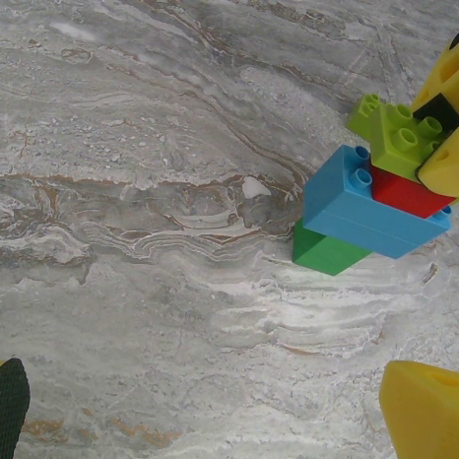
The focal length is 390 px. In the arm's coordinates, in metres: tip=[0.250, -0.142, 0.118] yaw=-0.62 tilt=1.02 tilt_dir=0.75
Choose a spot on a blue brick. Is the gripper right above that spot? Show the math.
Blue brick: pixel (368, 208)
Spot straight below the gripper: (132, 423)
Gap right in the picture ≈ 0.097 m
Gap up in the picture ≈ 0.093 m
Picture right, in the arm's axes = (cos(yaw), sin(yaw)) = (cos(-0.62), sin(-0.62)) = (0.814, -0.581)
Picture up, in the arm's axes = (-sin(yaw), cos(yaw)) = (0.581, 0.814)
Move = gap right × picture right + gap up × picture up = 0.097 × (0.814, -0.581) + 0.093 × (0.581, 0.814) = (0.133, 0.019) m
Goal = tip + move = (0.250, -0.142) + (0.133, 0.019) = (0.383, -0.123) m
Distance to move = √(0.133² + 0.019²) = 0.134 m
Lined up (within 0.02 m)? 0.134 ≥ 0.02, so no
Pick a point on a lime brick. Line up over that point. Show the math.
Lime brick: pixel (403, 138)
Spot straight below the gripper: (132, 423)
Gap right in the picture ≈ 0.091 m
Gap up in the picture ≈ 0.104 m
Picture right, in the arm's axes = (cos(yaw), sin(yaw)) = (cos(-0.62), sin(-0.62)) = (0.814, -0.581)
Picture up, in the arm's axes = (-sin(yaw), cos(yaw)) = (0.581, 0.814)
Move = gap right × picture right + gap up × picture up = 0.091 × (0.814, -0.581) + 0.104 × (0.581, 0.814) = (0.134, 0.032) m
Goal = tip + move = (0.250, -0.142) + (0.134, 0.032) = (0.384, -0.110) m
Distance to move = √(0.134² + 0.032²) = 0.138 m
Already lined up (within 0.02 m)? 0.138 ≥ 0.02, so no
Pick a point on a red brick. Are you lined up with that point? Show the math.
Red brick: pixel (408, 192)
Spot straight below the gripper: (132, 423)
Gap right in the picture ≈ 0.106 m
Gap up in the picture ≈ 0.093 m
Picture right, in the arm's axes = (cos(yaw), sin(yaw)) = (cos(-0.62), sin(-0.62)) = (0.814, -0.581)
Picture up, in the arm's axes = (-sin(yaw), cos(yaw)) = (0.581, 0.814)
Move = gap right × picture right + gap up × picture up = 0.106 × (0.814, -0.581) + 0.093 × (0.581, 0.814) = (0.140, 0.014) m
Goal = tip + move = (0.250, -0.142) + (0.140, 0.014) = (0.390, -0.128) m
Distance to move = √(0.140² + 0.014²) = 0.141 m
Lined up (within 0.02 m)? 0.141 ≥ 0.02, so no
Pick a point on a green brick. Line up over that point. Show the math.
Green brick: pixel (324, 250)
Spot straight below the gripper: (132, 423)
Gap right in the picture ≈ 0.104 m
Gap up in the picture ≈ 0.095 m
Picture right, in the arm's axes = (cos(yaw), sin(yaw)) = (cos(-0.62), sin(-0.62)) = (0.814, -0.581)
Picture up, in the arm's axes = (-sin(yaw), cos(yaw)) = (0.581, 0.814)
Move = gap right × picture right + gap up × picture up = 0.104 × (0.814, -0.581) + 0.095 × (0.581, 0.814) = (0.140, 0.017) m
Goal = tip + move = (0.250, -0.142) + (0.140, 0.017) = (0.390, -0.125) m
Distance to move = √(0.140² + 0.017²) = 0.141 m
Already lined up (within 0.02 m)? 0.141 ≥ 0.02, so no
